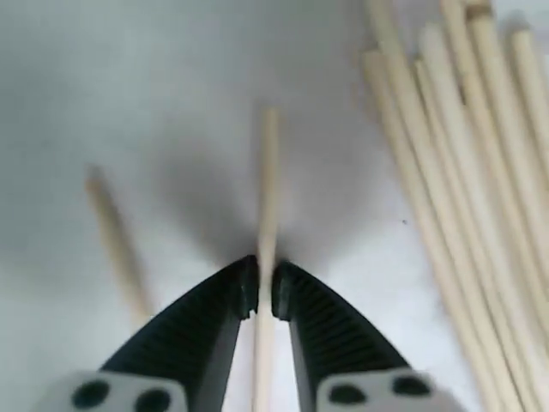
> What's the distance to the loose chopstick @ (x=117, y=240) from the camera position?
0.148m
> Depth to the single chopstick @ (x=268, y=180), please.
0.139m
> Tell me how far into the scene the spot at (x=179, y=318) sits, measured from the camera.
0.101m
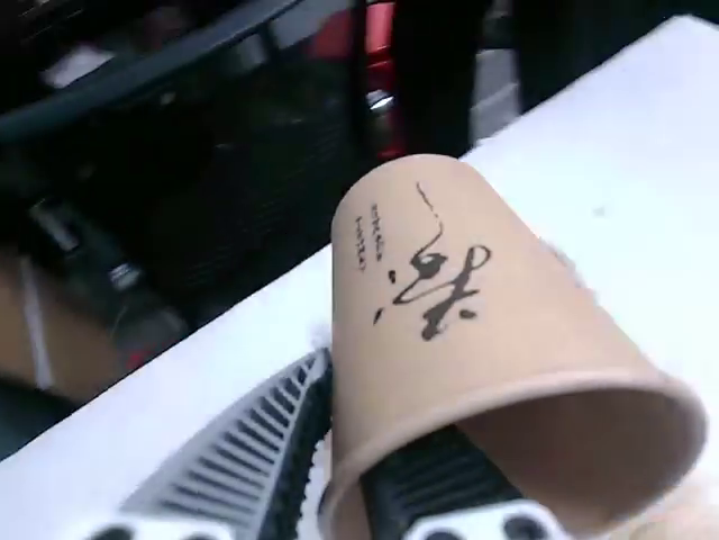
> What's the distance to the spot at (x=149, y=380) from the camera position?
0.482m
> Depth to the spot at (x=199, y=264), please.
0.777m
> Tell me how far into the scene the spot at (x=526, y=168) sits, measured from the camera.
0.525m
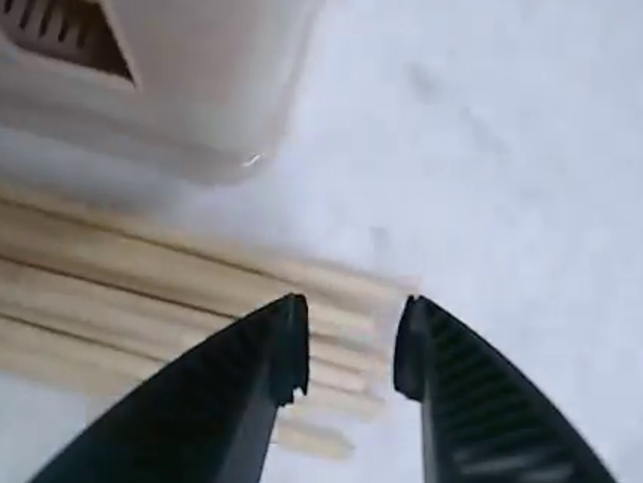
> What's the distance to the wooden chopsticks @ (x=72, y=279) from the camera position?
0.172m
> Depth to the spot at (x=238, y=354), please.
0.117m
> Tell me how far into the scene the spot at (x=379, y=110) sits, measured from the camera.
0.184m
